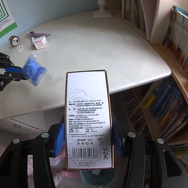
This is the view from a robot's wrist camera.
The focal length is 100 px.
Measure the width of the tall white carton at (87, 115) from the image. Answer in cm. 4.7 cm
